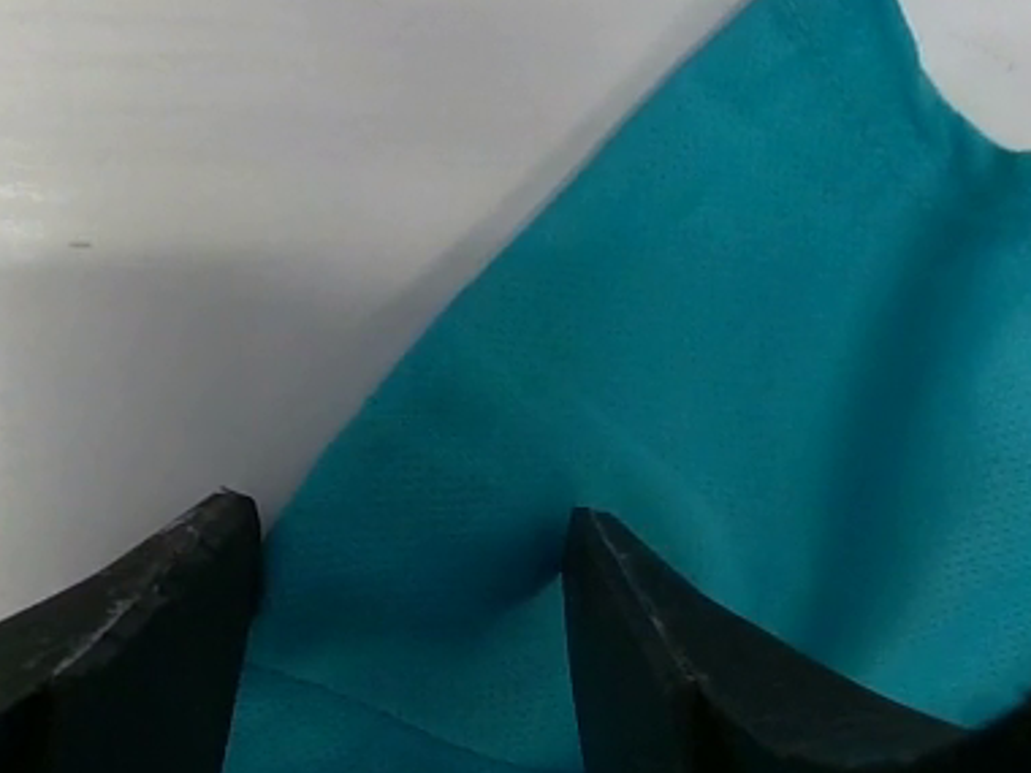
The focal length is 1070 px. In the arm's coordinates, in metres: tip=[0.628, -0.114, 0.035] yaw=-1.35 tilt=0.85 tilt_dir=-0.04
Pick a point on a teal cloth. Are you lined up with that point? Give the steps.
Teal cloth: at (950, 400)
Spot straight below the gripper: (404, 527)
Gap right in the image ≈ 0.074 m
Gap up in the image ≈ 0.018 m
Image right, in the arm's axes = (cos(yaw), sin(yaw)) = (cos(-1.35), sin(-1.35)) = (0.219, -0.976)
Image up, in the arm's axes = (-sin(yaw), cos(yaw)) = (0.976, 0.219)
Move = gap right * image right + gap up * image up = 0.074 * (0.219, -0.976) + 0.018 * (0.976, 0.219) = (0.034, -0.068) m
Target = tip + move = (0.628, -0.114) + (0.034, -0.068) = (0.662, -0.182) m
Distance to move = sqrt(0.034^2 + (-0.068)^2) = 0.076 m
Lined up (within 0.02 m)? 0.076 >= 0.02, so no
